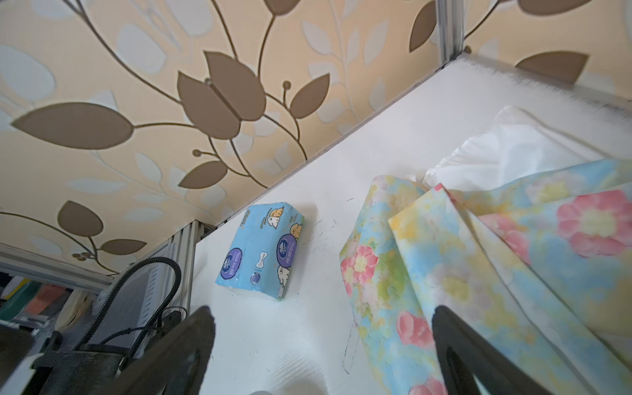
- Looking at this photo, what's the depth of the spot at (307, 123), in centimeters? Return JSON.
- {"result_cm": 52.1}
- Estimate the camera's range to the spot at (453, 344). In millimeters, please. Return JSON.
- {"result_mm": 79}
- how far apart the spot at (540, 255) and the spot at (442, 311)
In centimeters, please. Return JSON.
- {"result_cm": 18.3}
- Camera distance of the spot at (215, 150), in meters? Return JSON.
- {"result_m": 0.485}
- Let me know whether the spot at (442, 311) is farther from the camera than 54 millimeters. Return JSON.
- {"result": true}
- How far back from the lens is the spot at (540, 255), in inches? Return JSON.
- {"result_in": 7.8}
